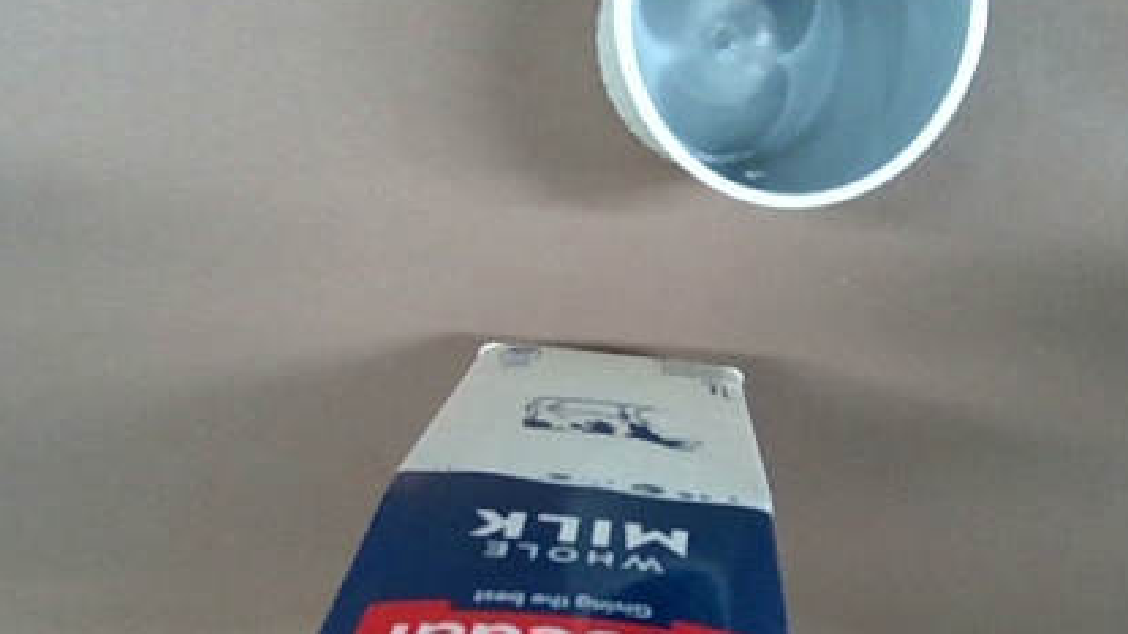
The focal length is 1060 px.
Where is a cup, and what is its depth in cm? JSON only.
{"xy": [795, 14], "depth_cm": 31.3}
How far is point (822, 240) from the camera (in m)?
0.335
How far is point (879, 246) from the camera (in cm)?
33.7
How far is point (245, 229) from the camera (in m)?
0.321
